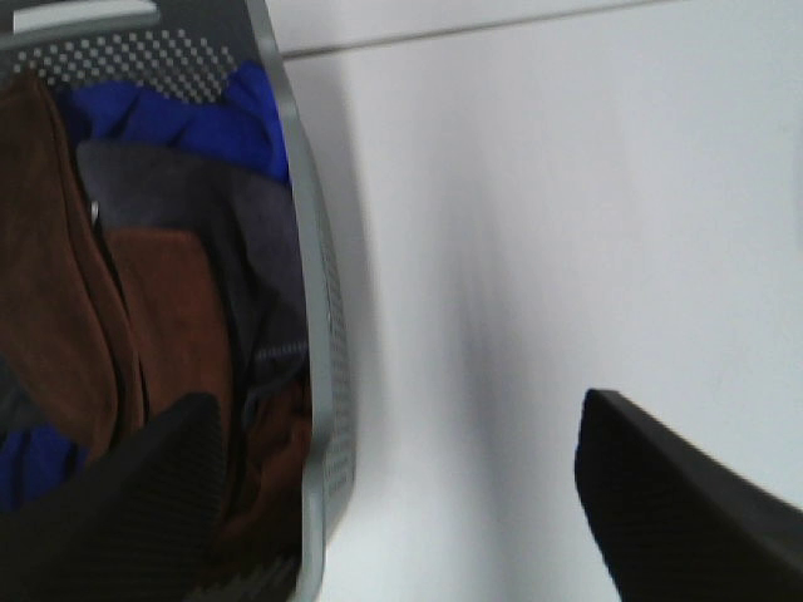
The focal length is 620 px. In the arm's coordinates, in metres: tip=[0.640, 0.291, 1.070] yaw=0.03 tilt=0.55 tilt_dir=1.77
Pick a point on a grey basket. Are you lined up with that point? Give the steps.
Grey basket: pixel (313, 315)
Going straight down, the gripper lands at: (434, 401)
Gap right in the picture ≈ -0.057 m
Gap up in the picture ≈ 0.045 m
Picture right, in the arm's axes = (cos(yaw), sin(yaw)) = (cos(0.03), sin(0.03)) = (1.000, 0.030)
Picture up, in the arm's axes = (-sin(yaw), cos(yaw)) = (-0.030, 1.000)
Move = gap right × picture right + gap up × picture up = -0.057 × (1.000, 0.030) + 0.045 × (-0.030, 1.000) = (-0.058, 0.043) m
Goal = tip + move = (0.640, 0.291) + (-0.058, 0.043) = (0.582, 0.334) m
Length of the move = √((-0.058)² + 0.043²) = 0.072 m
Lined up (within 0.02 m)? 0.072 ≥ 0.02, so no
